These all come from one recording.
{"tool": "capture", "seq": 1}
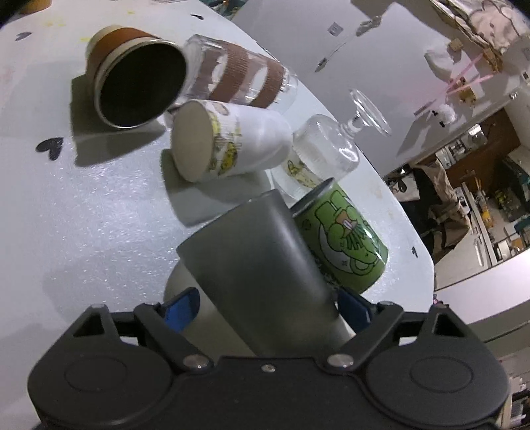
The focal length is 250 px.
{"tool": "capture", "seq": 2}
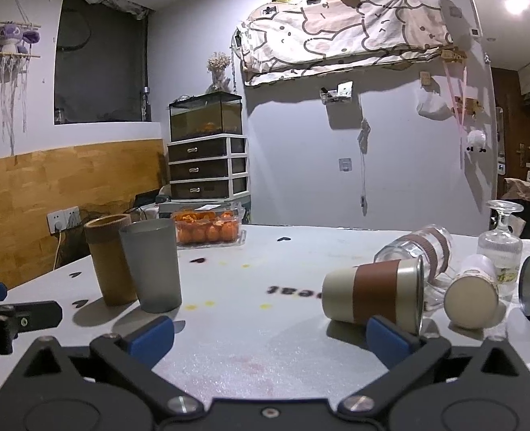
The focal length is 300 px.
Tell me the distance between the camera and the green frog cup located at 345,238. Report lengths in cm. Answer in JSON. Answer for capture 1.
{"estimate_cm": 17.2}
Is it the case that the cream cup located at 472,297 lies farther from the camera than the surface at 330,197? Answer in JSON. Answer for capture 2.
{"estimate": false}
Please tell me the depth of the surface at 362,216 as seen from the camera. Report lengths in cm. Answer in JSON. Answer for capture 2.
{"estimate_cm": 125.7}
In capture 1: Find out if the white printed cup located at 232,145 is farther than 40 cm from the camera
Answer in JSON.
{"estimate": false}
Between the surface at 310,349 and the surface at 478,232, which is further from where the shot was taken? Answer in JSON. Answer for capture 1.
{"estimate": "surface at 478,232"}
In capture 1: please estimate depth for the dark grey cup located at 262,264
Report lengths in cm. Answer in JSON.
{"estimate_cm": 10.9}
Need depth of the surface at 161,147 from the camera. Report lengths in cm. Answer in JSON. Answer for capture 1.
{"estimate_cm": 18.9}
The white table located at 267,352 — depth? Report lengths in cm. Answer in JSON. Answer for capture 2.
{"estimate_cm": 27.2}
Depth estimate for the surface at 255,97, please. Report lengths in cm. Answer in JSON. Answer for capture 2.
{"estimate_cm": 135.7}
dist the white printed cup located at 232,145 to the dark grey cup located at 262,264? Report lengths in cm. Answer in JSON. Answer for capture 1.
{"estimate_cm": 9.3}
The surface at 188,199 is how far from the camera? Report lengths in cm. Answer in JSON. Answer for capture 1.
{"estimate_cm": 18.7}
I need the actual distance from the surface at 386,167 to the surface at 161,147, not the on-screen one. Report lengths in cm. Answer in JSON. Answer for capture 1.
{"estimate_cm": 104.6}
